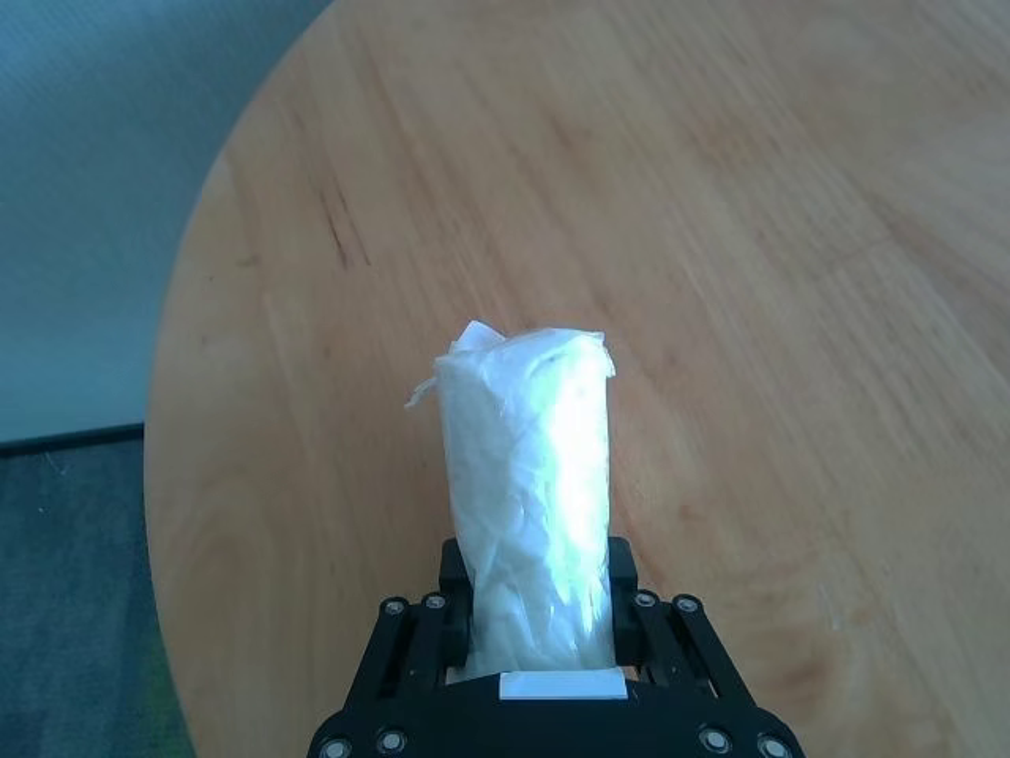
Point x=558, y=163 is 0 millimeters above the table.
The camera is 200 millimeters above the table.
